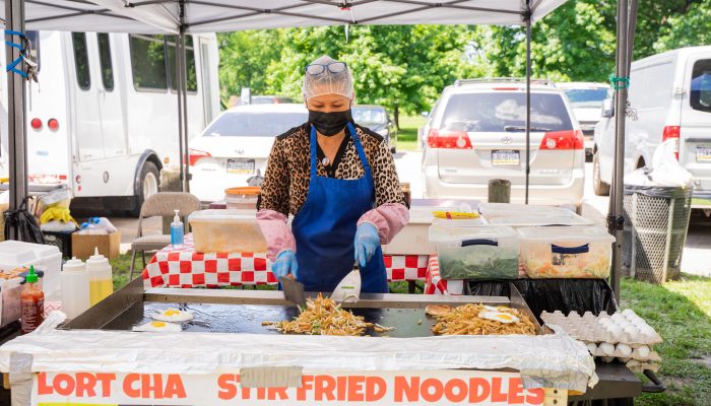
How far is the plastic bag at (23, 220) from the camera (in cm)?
392.5
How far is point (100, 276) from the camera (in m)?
2.920
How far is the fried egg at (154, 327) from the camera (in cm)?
271.3
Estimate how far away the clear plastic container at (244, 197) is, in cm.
553.5
